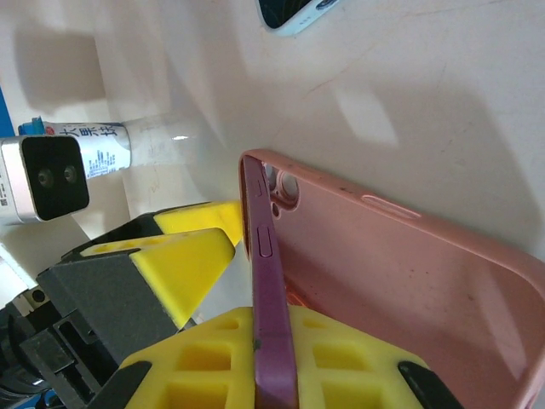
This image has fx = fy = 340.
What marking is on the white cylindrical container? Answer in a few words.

Dark blue printed lettering.

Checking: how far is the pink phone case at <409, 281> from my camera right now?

11.4 centimeters

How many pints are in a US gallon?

There are eight pints in a US gallon.

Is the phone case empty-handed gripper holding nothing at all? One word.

No

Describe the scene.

Yellow and black gripper fingers hold a thin purple object upright next to a pink phone case on a pale surface. A small device with two round lenses and a white cylinder with blue print are on the left. Part of a light-blue device with a dark face shows at the top.

